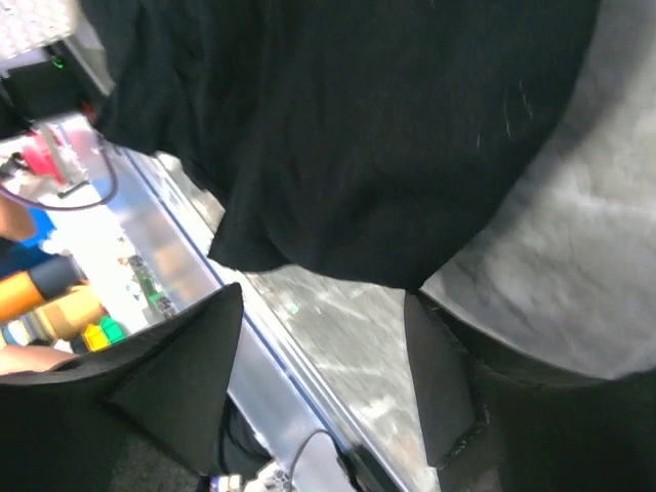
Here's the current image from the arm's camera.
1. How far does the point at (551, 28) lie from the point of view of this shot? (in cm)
7.5
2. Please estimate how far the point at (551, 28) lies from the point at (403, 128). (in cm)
4.0
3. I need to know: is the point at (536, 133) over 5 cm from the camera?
Yes
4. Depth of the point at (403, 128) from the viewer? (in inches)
4.2
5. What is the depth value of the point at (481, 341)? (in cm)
9.1
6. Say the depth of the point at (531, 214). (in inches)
4.3
